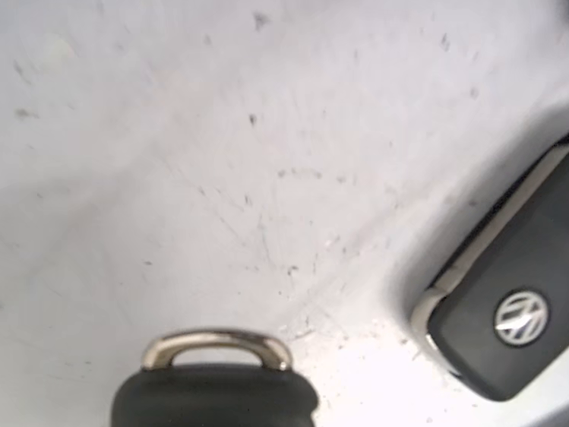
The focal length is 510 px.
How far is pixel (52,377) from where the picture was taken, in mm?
about 115 mm
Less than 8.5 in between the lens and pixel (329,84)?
yes
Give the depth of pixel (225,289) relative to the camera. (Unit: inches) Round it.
about 5 in
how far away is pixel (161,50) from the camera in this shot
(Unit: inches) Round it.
about 5 in
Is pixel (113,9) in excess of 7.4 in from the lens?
no
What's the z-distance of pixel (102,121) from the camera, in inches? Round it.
about 4 in
